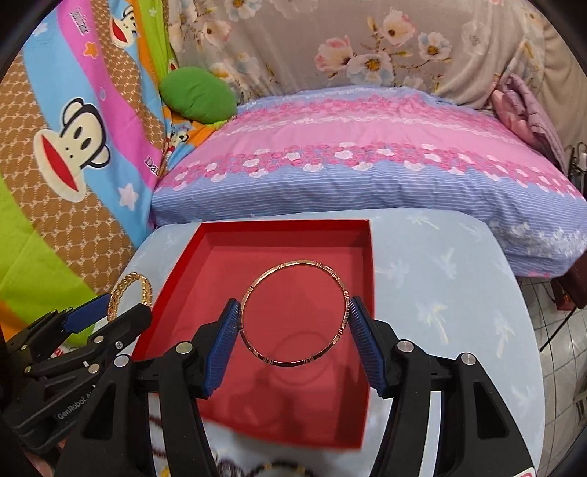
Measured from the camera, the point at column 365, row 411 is 13 centimetres away.
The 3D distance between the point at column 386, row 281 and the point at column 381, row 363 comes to 20 centimetres.
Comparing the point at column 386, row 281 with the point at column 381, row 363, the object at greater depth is the point at column 386, row 281.
